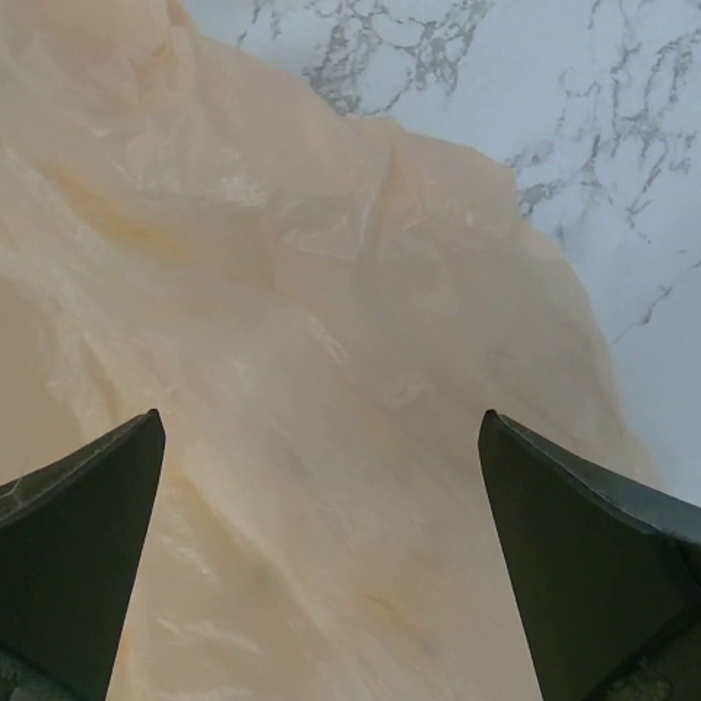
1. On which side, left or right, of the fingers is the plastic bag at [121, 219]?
Hmm, left.
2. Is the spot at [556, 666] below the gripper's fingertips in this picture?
Yes.
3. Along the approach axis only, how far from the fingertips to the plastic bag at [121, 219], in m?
I'd say 0.121 metres.
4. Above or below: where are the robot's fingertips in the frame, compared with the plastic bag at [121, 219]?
In the frame, the robot's fingertips are below the plastic bag at [121, 219].
